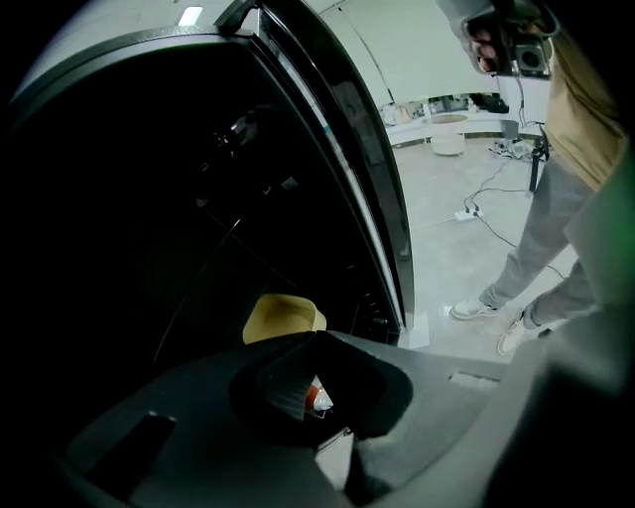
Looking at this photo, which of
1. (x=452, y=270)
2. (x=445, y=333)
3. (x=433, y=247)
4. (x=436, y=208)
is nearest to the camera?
(x=445, y=333)

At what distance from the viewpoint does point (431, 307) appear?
70.1cm

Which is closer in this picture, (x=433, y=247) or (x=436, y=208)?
(x=433, y=247)

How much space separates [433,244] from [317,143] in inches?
43.52

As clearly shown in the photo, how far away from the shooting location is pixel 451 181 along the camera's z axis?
3.620 ft

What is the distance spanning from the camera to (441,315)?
2.115 ft

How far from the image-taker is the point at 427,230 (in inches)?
39.20

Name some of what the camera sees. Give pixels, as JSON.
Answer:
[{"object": "yellow container", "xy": [283, 318]}]

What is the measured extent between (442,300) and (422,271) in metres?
0.224

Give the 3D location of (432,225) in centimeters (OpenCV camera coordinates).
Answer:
(87.1, -21.8, 98.9)

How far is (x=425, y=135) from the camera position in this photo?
169.6 cm

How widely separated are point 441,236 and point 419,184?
77.1 cm

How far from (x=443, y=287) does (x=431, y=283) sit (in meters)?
0.075

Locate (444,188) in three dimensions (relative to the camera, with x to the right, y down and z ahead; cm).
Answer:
(119.6, -62.7, 111.2)

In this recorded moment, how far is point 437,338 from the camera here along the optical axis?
0.588 m

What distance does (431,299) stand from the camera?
727 mm

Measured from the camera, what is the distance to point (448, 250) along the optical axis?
2.669 feet
